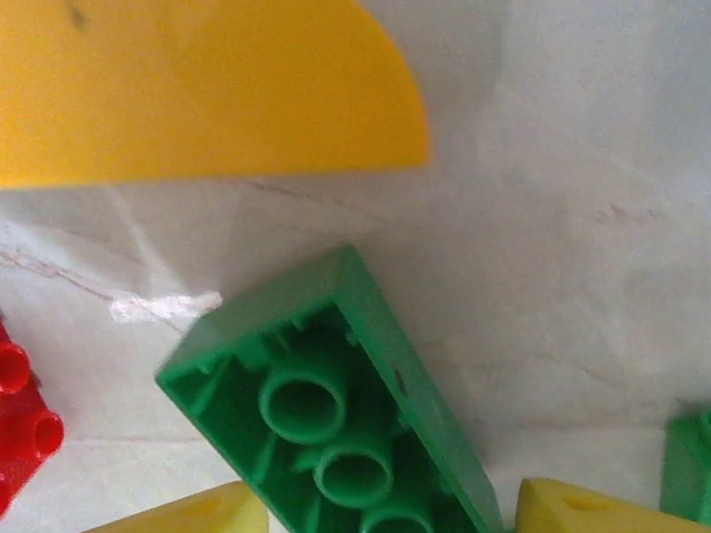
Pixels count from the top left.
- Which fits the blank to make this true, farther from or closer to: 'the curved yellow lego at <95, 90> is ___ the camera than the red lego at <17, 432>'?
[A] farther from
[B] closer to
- B
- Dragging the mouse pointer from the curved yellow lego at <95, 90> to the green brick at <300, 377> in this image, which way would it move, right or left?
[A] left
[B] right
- B
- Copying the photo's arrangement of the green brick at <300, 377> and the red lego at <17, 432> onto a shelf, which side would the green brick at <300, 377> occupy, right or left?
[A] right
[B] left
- A
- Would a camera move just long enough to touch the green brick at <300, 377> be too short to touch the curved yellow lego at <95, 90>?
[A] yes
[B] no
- B
